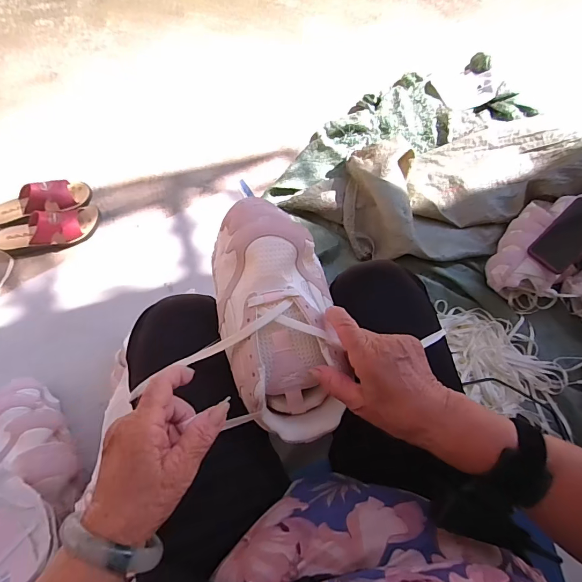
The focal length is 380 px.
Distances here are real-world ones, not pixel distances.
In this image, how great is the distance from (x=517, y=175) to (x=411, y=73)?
1.566 feet

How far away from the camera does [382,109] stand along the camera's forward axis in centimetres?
106.8

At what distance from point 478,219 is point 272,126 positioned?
2.103 feet

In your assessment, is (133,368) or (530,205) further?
(530,205)

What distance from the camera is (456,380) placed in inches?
16.24

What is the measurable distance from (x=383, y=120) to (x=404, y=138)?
0.099 m

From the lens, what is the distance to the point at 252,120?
1.145 meters

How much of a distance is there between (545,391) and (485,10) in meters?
1.282

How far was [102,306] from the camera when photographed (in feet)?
2.916

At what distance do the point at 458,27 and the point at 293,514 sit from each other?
1.523m

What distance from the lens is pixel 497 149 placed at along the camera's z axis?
0.953m

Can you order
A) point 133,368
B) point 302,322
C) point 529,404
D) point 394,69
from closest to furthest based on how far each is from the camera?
point 302,322, point 133,368, point 529,404, point 394,69

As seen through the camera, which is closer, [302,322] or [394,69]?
[302,322]

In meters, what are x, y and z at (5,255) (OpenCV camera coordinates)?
(-0.662, -0.084, 0.920)

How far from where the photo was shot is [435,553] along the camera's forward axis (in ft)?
0.958

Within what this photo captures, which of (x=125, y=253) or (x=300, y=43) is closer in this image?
(x=125, y=253)

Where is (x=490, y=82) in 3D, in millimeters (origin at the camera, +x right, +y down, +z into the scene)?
(566, -593, 1041)

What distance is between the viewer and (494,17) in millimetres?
1245

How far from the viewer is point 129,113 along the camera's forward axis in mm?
1143

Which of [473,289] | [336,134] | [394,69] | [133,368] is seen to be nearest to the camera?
[133,368]

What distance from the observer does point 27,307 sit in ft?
2.867

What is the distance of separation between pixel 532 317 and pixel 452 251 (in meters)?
0.236

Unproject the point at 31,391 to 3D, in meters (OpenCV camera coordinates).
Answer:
(-0.489, 0.189, 0.754)
